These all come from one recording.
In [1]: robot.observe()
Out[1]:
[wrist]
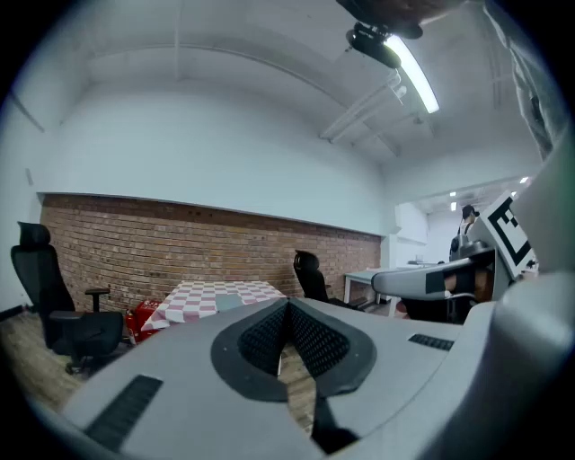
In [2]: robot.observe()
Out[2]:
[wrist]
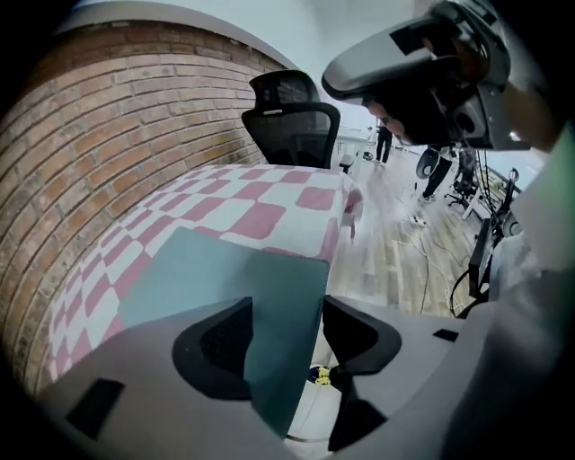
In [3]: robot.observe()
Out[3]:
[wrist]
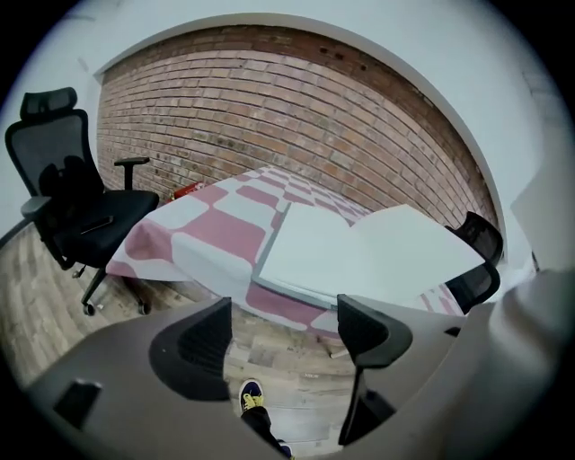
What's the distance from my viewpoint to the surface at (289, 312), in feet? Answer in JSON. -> {"answer_ft": 0.5}
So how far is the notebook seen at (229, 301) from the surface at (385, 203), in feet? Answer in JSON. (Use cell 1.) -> {"answer_ft": 10.7}
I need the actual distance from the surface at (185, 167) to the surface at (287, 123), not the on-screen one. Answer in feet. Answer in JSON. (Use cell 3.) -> {"answer_ft": 2.1}
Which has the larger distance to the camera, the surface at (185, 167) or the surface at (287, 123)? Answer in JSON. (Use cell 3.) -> {"answer": "surface at (185, 167)"}
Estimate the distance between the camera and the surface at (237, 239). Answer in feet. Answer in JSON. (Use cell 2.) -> {"answer_ft": 0.6}
